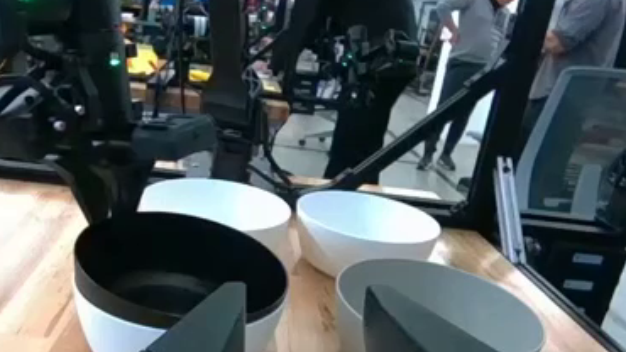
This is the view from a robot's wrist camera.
* **remaining gripper advance to the black bowl located at <156, 259>:** 28.6 cm
* **TCP advance needed to reach the grey bowl located at <457, 295>:** 34.1 cm
* **the black bowl located at <156, 259> sideways distance from gripper:** Left by 9.3 cm
